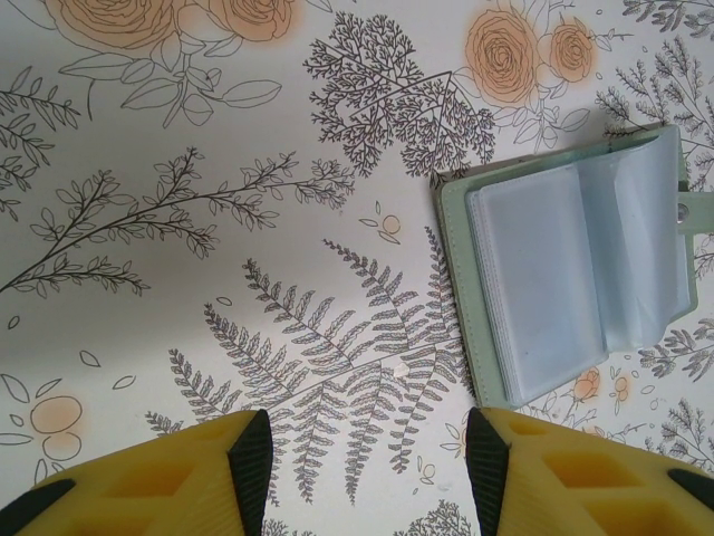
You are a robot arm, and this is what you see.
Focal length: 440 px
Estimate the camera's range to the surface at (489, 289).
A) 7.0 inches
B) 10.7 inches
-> A
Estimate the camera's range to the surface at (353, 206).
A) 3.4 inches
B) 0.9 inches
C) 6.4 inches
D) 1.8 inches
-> C
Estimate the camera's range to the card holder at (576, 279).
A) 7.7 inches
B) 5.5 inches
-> A
